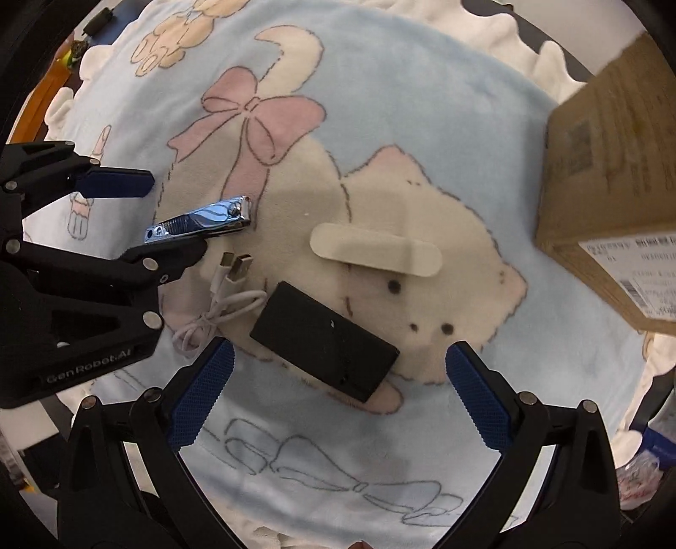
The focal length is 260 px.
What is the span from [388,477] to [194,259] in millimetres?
174

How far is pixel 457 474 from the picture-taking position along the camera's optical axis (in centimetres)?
12.0

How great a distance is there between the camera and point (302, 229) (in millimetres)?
129

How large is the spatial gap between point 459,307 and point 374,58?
162mm

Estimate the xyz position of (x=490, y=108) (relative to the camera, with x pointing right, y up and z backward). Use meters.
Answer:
(0.099, 0.105, -0.126)

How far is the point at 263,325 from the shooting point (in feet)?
0.395

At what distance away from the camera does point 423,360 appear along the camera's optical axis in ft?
0.409

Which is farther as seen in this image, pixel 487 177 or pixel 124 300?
pixel 487 177

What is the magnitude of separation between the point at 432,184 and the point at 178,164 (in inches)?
5.97

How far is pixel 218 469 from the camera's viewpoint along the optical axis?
0.123 metres

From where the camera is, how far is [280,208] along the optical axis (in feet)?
0.424

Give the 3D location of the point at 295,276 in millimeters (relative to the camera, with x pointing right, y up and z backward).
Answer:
(-22, -5, -128)

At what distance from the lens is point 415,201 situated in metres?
0.127

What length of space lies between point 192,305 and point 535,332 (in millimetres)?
204

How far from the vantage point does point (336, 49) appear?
0.425ft
